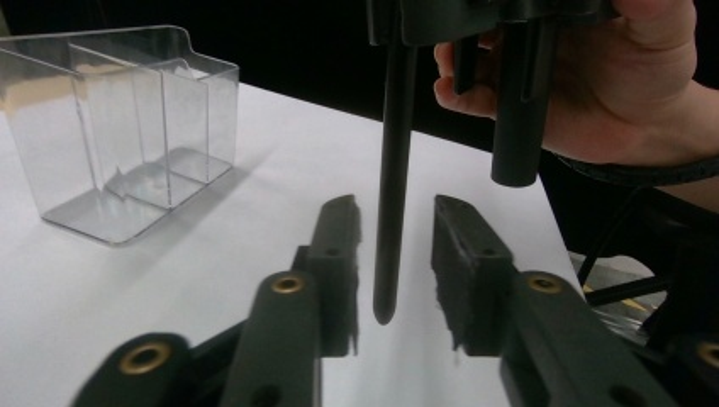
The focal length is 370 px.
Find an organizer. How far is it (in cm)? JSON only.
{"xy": [121, 102], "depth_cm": 17.7}
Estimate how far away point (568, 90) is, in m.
0.191
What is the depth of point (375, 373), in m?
0.179
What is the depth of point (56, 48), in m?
0.193
